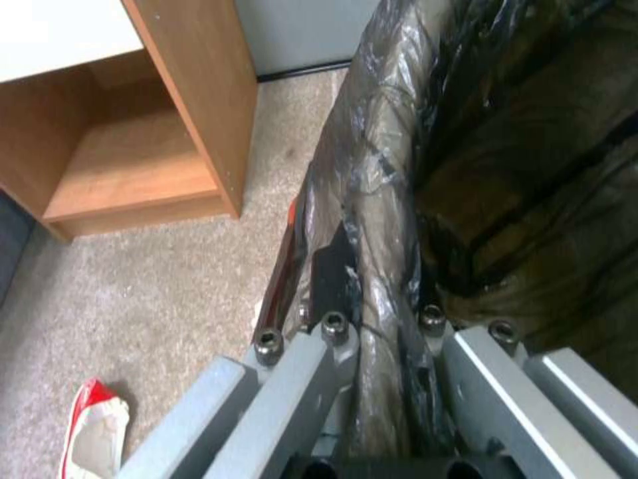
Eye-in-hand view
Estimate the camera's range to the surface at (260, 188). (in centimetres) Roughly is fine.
66 centimetres
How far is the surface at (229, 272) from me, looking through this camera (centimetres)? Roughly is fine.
59 centimetres
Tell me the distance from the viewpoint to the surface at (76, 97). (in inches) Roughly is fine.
29 inches
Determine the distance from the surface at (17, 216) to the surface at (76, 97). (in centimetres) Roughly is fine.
23 centimetres
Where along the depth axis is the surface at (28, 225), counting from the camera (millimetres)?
721 millimetres
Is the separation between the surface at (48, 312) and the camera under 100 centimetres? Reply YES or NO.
YES
